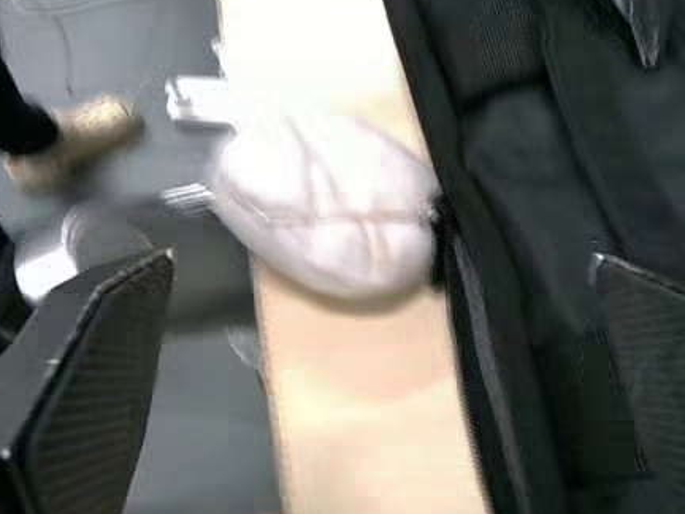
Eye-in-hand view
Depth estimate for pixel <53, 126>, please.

96.0 centimetres

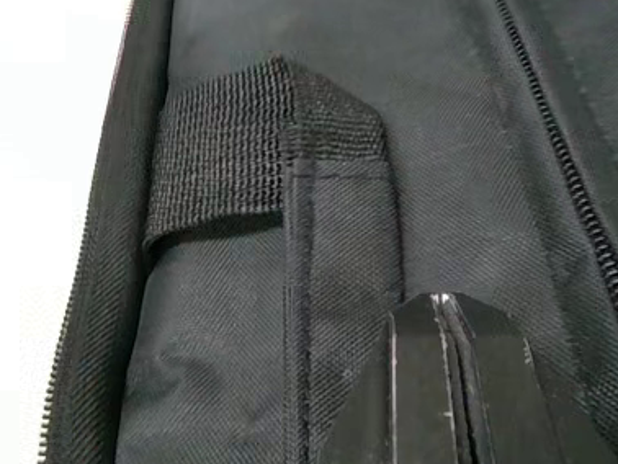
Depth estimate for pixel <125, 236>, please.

13.0 centimetres

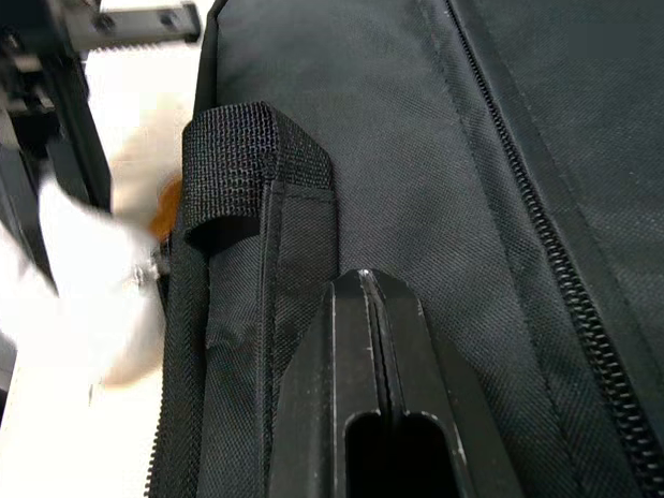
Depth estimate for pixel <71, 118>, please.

13.0 centimetres

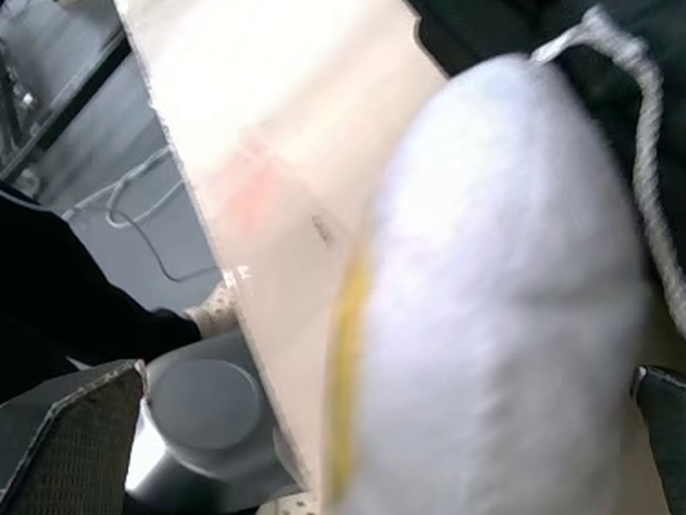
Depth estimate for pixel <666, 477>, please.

8.3 centimetres

